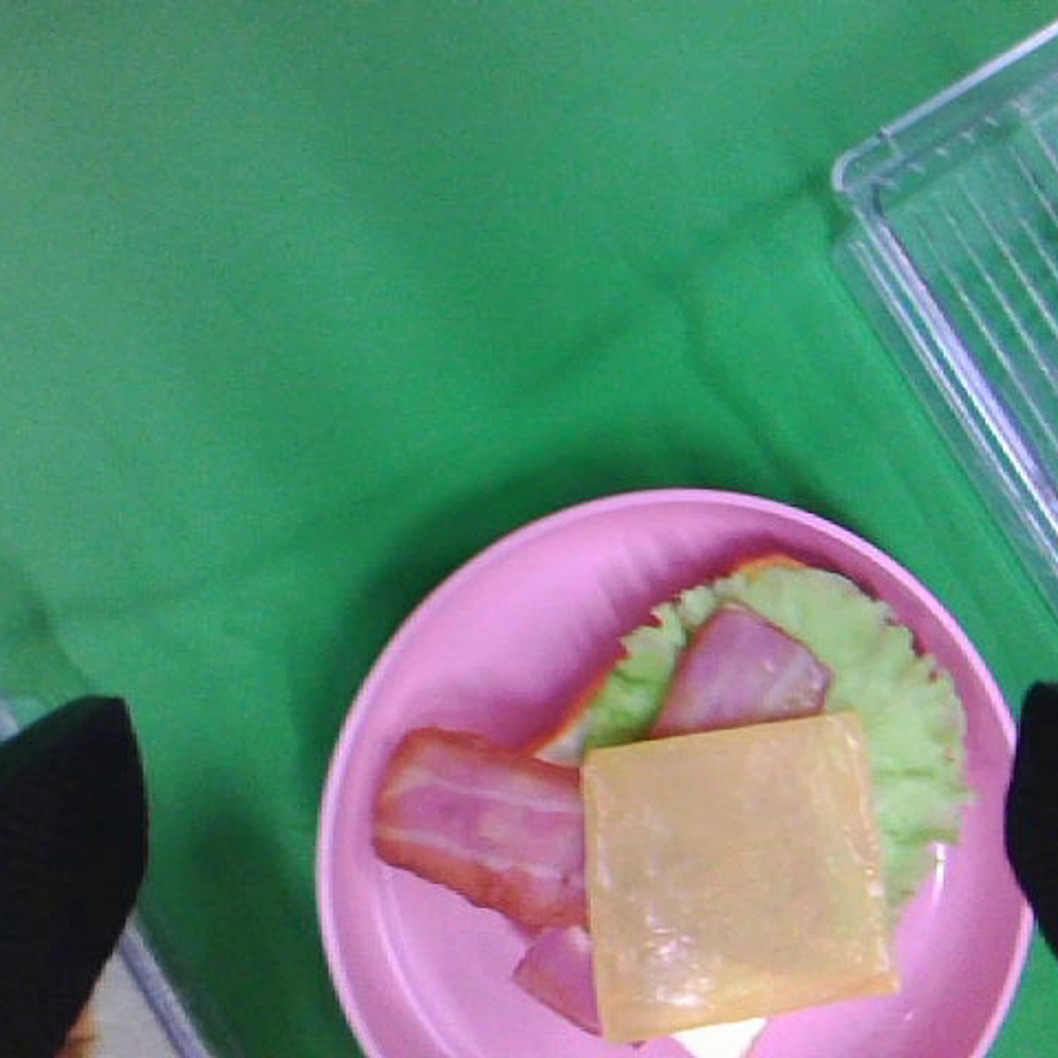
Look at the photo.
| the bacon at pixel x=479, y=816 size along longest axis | 62 mm. |
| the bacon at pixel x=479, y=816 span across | 43 mm. |
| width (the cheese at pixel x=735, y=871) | 87 mm. |
